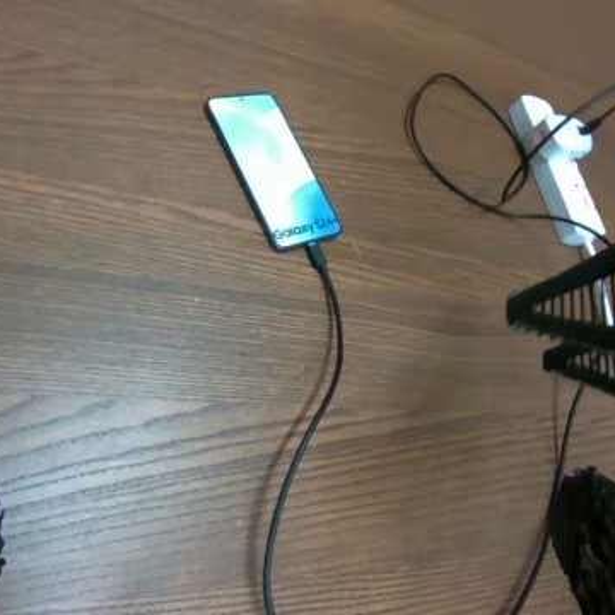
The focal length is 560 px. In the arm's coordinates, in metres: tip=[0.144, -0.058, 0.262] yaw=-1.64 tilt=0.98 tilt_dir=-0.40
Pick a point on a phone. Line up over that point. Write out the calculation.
Phone: pixel (281, 181)
Going straight down, the gripper lands at: (50, 548)
Gap right in the picture ≈ 0.142 m
Gap up in the picture ≈ 0.303 m
Picture right, in the arm's axes = (cos(yaw), sin(yaw)) = (cos(-1.64), sin(-1.64)) = (-0.069, -0.998)
Picture up, in the arm's axes = (-sin(yaw), cos(yaw)) = (0.998, -0.069)
Move = gap right × picture right + gap up × picture up = 0.142 × (-0.069, -0.998) + 0.303 × (0.998, -0.069) = (0.293, -0.163) m
Goal = tip + move = (0.144, -0.058) + (0.293, -0.163) = (0.437, -0.221) m
Length of the move = √(0.293² + (-0.163)²) = 0.335 m
Lined up before moving (within 0.02 m)? 0.335 ≥ 0.02, so no
